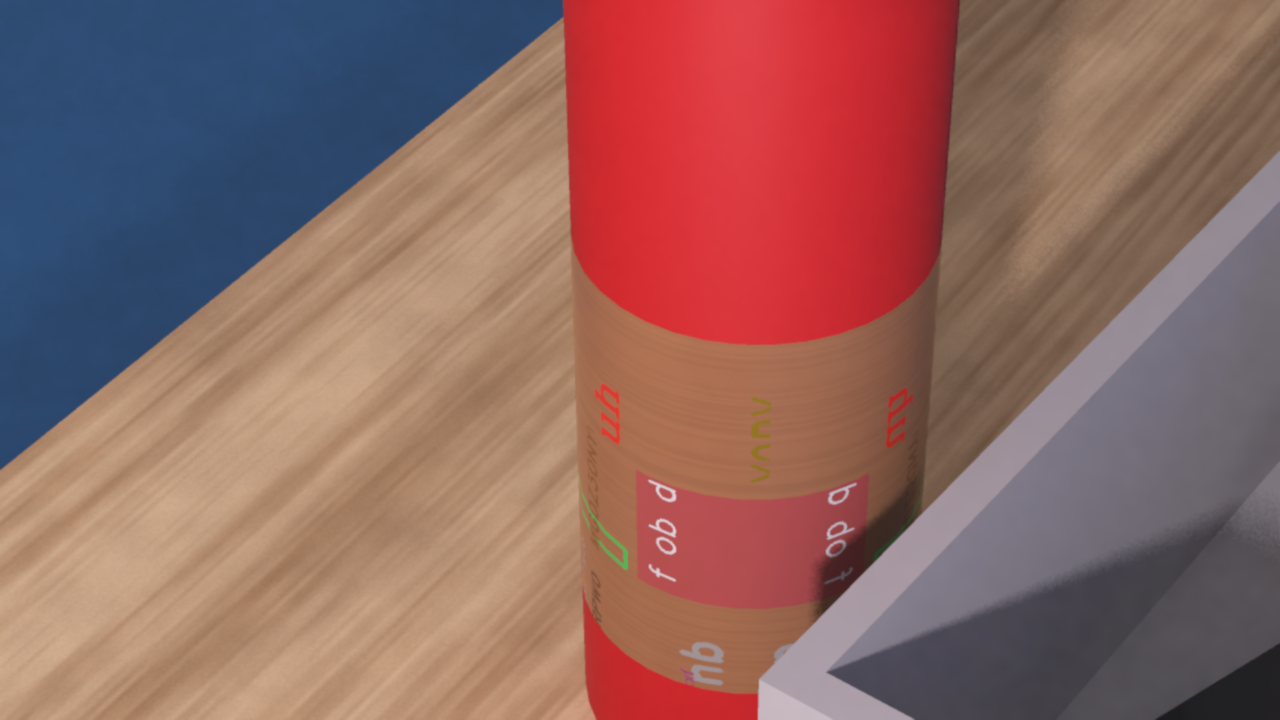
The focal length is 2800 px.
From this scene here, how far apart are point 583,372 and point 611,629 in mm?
79

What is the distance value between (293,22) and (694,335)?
1.616 meters

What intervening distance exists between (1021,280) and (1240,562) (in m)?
0.140

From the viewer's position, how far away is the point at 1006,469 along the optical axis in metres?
0.651

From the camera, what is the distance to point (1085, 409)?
2.200 ft

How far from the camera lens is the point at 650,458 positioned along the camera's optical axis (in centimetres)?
66.5

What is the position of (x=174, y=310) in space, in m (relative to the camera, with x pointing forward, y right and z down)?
(1.934, -0.321, -0.034)

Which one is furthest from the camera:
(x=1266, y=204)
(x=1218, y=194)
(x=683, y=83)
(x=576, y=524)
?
(x=1218, y=194)

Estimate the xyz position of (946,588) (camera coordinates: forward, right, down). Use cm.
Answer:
(64.2, 7.0, 5.2)

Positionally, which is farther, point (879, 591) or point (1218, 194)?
point (1218, 194)

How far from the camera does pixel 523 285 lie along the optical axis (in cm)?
89.5

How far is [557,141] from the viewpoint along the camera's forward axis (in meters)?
0.954

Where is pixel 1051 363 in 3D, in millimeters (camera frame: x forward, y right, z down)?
(864, 127, 1)

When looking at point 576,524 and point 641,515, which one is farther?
point 576,524

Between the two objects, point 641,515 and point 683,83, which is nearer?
point 683,83

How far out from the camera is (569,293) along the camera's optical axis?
89.2cm

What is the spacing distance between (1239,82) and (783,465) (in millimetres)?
385

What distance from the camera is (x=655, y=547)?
2.243 ft

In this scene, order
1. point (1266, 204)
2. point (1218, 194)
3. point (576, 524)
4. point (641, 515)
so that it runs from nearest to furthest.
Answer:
point (641, 515) → point (1266, 204) → point (576, 524) → point (1218, 194)

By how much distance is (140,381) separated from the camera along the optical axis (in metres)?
0.862

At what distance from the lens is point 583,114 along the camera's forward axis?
62.1cm

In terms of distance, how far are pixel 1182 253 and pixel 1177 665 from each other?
0.122 metres

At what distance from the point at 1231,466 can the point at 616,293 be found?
0.753 feet
